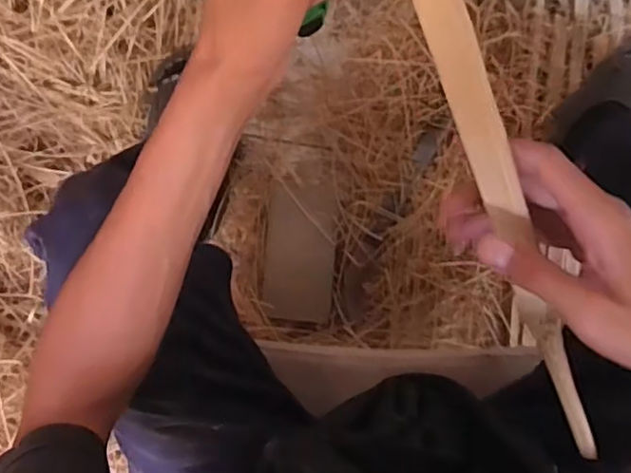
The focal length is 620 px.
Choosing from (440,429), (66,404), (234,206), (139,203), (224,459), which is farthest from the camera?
(234,206)

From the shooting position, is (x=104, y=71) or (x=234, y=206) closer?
(x=104, y=71)

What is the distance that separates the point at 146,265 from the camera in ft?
1.244

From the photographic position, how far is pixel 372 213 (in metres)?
0.936

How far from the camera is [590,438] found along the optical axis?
50.1 cm

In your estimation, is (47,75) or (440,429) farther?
(47,75)

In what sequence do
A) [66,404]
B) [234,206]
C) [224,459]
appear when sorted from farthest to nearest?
[234,206] → [224,459] → [66,404]

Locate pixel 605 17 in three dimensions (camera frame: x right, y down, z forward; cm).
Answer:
(42.7, -32.3, 94.0)

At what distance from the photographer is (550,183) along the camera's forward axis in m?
0.360

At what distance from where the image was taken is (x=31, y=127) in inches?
33.21

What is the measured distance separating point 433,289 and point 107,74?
583 mm

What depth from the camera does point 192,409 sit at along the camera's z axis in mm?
504

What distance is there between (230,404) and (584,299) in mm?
301

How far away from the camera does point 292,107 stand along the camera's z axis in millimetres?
963

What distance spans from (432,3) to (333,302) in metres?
0.675

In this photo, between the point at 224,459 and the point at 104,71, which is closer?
the point at 224,459

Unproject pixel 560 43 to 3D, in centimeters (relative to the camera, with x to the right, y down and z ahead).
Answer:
(36.3, -28.8, 94.4)

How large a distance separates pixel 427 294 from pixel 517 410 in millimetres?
465

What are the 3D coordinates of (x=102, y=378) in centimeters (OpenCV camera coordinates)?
(-14.5, 9.6, 40.9)

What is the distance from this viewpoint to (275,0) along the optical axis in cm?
29.0

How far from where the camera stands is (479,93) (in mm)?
333

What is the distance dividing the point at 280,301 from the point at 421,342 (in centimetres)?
22.3

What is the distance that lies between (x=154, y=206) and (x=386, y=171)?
615 mm
